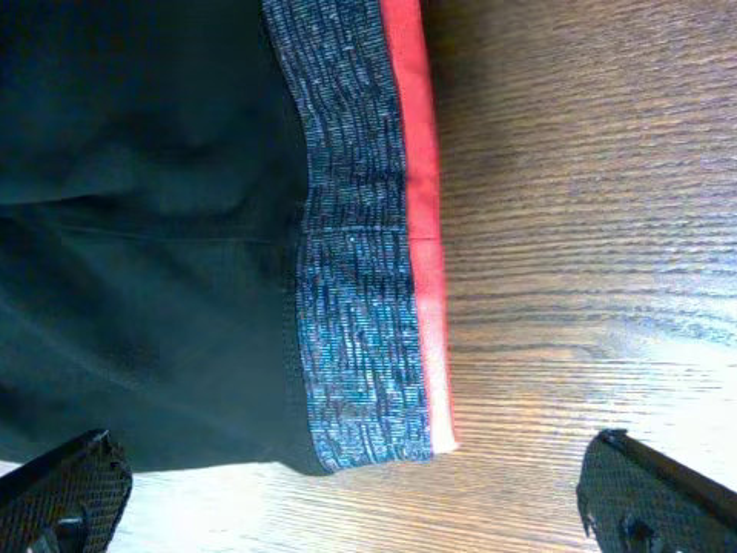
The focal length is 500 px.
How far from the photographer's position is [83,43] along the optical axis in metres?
0.18

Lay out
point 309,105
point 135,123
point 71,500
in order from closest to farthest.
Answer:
1. point 71,500
2. point 309,105
3. point 135,123

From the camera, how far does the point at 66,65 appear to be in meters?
0.18

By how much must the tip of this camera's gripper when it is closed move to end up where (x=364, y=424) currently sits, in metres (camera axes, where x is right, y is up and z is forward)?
(0.002, -0.009, 0.053)

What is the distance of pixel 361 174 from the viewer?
0.14 metres

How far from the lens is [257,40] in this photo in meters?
0.16

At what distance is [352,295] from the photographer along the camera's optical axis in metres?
0.14

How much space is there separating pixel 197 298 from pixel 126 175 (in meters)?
0.05

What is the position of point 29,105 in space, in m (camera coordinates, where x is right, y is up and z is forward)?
(-0.134, 0.068, 0.191)

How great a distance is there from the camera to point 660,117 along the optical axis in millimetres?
135

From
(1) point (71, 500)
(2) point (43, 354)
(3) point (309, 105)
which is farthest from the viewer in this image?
(2) point (43, 354)

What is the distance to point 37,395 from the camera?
233 mm

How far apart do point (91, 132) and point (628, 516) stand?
0.662 feet

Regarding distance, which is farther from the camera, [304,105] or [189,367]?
[189,367]

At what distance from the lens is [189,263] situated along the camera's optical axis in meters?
0.18

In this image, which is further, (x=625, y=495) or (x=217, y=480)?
(x=217, y=480)

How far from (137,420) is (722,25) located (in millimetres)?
247

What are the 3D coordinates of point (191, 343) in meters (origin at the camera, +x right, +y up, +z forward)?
(-0.066, -0.025, 0.184)

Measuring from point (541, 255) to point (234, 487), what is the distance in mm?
174

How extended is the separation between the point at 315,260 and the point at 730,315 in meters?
0.12

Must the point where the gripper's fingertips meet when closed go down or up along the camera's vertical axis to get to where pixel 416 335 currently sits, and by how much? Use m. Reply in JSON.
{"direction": "up", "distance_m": 0.019}

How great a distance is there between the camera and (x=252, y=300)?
169mm

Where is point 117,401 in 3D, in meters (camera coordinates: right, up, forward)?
(-0.112, -0.056, 0.218)

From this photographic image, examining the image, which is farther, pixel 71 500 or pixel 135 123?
pixel 135 123

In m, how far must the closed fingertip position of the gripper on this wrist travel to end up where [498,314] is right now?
0.09

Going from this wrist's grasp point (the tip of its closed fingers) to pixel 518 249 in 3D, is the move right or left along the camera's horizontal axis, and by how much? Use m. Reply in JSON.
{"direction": "right", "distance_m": 0.050}

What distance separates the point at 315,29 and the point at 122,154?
0.09 m
